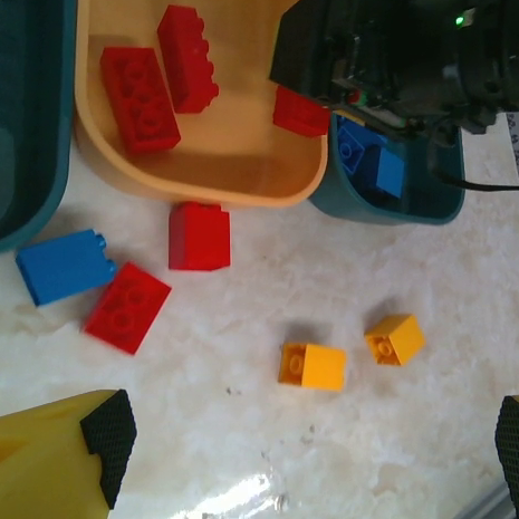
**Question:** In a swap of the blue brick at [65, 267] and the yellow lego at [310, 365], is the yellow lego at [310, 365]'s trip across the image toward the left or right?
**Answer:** left

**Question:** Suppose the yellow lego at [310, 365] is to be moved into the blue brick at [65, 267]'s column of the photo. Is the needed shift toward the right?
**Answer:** no

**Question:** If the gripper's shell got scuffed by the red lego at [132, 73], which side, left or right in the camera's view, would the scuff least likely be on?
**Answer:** right

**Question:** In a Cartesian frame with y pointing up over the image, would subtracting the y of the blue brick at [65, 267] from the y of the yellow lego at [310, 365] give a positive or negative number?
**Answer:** negative

